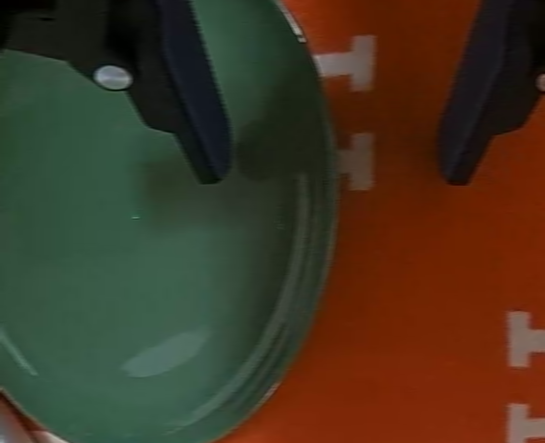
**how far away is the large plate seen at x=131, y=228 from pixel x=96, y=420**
0.070 m.

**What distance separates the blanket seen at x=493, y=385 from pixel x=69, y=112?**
0.164 m.

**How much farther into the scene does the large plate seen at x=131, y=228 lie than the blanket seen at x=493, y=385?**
0.034 m.

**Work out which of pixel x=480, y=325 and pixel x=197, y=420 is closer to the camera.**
Pixel x=480, y=325.

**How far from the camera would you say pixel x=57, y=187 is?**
0.164 m.

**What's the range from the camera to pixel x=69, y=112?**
0.160 m.

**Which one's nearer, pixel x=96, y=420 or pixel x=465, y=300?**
Pixel x=465, y=300.

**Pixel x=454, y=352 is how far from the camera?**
0.123 m.

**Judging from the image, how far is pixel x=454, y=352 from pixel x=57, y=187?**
0.144 m.

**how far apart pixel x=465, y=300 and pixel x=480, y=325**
0.008 m.

